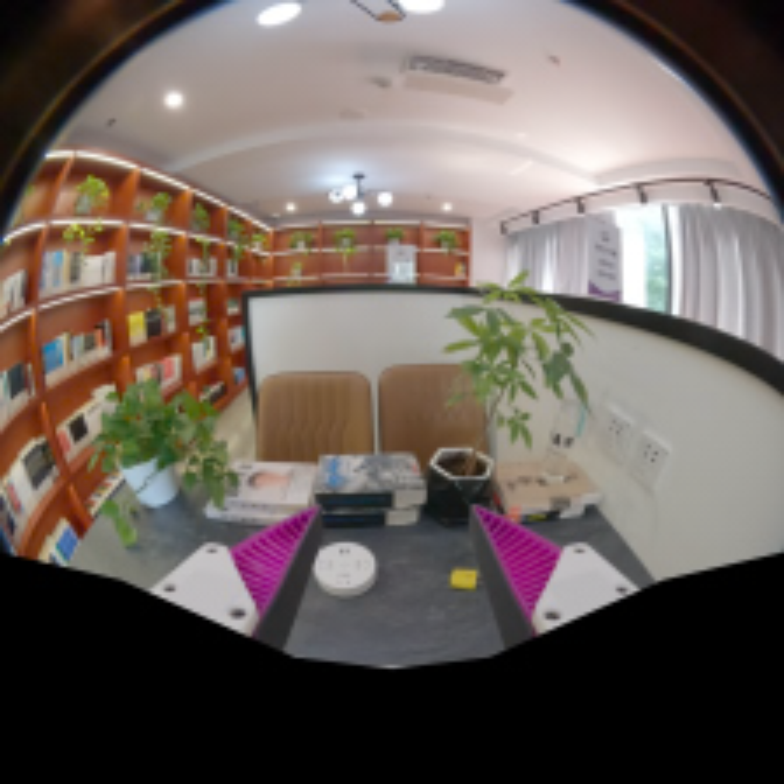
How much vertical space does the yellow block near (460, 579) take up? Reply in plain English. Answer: The yellow block near (460, 579) rises 2.1cm from the table.
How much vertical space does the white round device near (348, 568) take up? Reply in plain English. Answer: As it sits, the white round device near (348, 568) is 3.1cm tall.
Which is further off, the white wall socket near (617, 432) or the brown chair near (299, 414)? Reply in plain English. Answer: Between the white wall socket near (617, 432) and the brown chair near (299, 414), the object deeper in the scene is the brown chair.
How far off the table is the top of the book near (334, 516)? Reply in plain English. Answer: The top of the book near (334, 516) is 3.7cm above the table.
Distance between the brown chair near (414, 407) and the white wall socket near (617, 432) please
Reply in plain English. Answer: The vector from the brown chair near (414, 407) to the white wall socket near (617, 432) has a length of 72.7cm.
